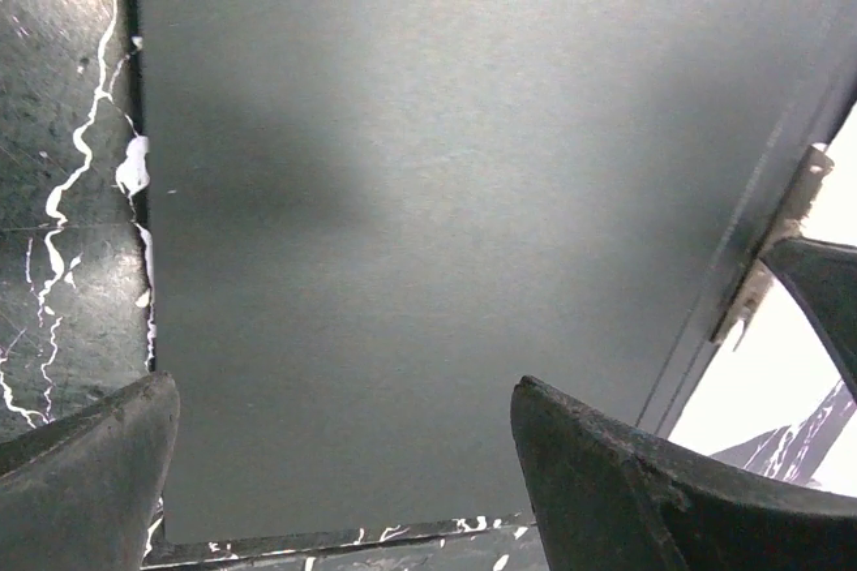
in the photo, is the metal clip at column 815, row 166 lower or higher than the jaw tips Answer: Higher
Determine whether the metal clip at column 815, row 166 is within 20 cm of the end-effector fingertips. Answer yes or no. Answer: No
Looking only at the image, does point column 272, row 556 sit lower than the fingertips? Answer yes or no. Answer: Yes
